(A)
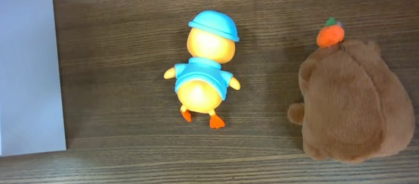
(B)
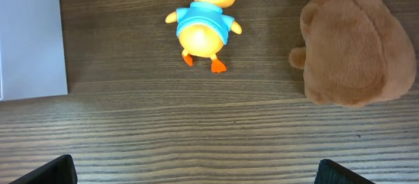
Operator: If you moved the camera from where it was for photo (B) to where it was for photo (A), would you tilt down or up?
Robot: up
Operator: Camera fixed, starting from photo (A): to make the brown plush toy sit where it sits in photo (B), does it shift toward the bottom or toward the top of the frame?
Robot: toward the top
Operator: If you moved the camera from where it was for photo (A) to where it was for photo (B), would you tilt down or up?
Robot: down
